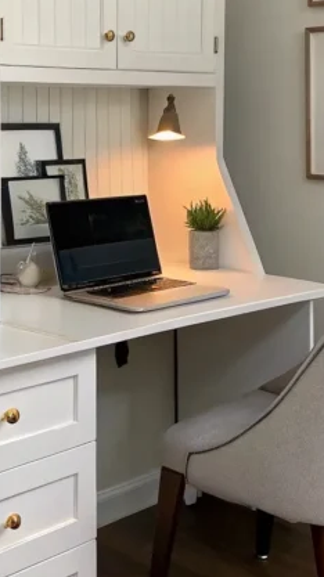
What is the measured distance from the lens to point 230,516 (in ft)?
10.5

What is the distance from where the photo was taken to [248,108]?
3227 millimetres

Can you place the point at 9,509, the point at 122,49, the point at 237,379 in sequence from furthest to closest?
the point at 237,379
the point at 122,49
the point at 9,509

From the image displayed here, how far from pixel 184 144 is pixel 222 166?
0.15 metres

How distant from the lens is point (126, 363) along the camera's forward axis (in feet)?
10.1

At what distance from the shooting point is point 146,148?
3.02m

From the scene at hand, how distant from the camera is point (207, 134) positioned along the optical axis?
282 cm

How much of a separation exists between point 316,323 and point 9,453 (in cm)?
149

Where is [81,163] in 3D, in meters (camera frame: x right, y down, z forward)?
(-0.24, -0.37, 2.81)

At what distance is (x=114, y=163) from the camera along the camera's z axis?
2.93 m

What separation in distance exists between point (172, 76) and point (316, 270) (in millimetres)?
851

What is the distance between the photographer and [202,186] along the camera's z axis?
9.41 ft

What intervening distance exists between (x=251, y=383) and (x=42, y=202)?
2.76 ft

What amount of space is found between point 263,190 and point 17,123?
969 millimetres

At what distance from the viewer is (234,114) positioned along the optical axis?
3277 millimetres

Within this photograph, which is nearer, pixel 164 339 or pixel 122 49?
pixel 122 49

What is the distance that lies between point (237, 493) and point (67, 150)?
44.6 inches

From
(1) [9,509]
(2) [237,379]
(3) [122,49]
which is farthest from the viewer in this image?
(2) [237,379]

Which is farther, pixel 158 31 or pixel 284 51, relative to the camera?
pixel 284 51

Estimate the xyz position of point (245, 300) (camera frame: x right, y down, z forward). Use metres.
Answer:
(0.21, 0.03, 2.44)

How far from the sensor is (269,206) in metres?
3.22

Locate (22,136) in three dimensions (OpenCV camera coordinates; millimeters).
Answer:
(-391, -428, 2638)
